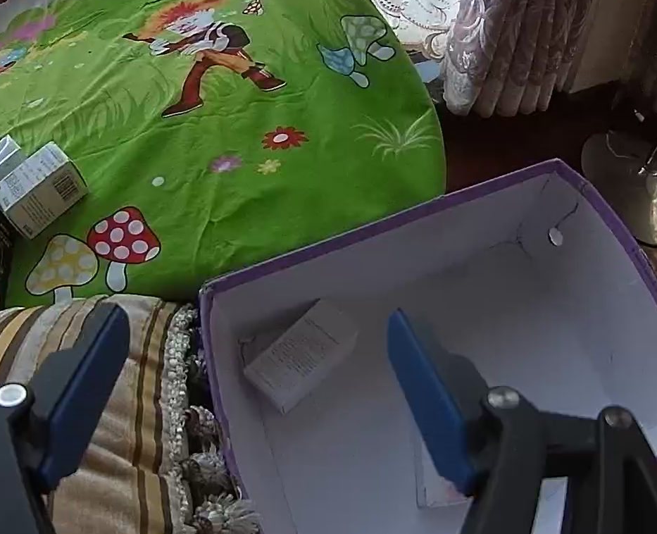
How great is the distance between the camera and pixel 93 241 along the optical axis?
292mm

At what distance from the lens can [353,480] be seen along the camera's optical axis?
30.3 centimetres

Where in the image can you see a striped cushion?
(105, 460)

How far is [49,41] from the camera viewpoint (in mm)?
459

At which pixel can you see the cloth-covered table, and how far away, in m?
(324, 177), 0.318 m

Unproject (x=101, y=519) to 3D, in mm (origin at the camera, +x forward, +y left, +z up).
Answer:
(127, 78, -100)

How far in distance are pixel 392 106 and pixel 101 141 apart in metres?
0.266

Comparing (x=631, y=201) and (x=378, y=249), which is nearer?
(x=378, y=249)

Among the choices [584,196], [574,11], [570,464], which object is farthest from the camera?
[574,11]

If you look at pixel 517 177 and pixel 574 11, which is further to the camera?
pixel 574 11

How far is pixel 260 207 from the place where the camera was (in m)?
0.306

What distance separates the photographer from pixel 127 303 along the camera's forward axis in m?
0.244

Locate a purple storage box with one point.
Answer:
(656, 295)

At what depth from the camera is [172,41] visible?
1.410 ft

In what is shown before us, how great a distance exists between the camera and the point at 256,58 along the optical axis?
1.323 feet

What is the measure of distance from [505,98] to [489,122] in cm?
12.8

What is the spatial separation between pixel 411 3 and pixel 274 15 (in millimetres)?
679

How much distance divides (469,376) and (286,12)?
1.468 ft

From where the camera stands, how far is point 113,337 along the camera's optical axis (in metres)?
0.103

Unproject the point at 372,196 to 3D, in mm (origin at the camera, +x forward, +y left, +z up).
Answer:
(308, -32, 50)
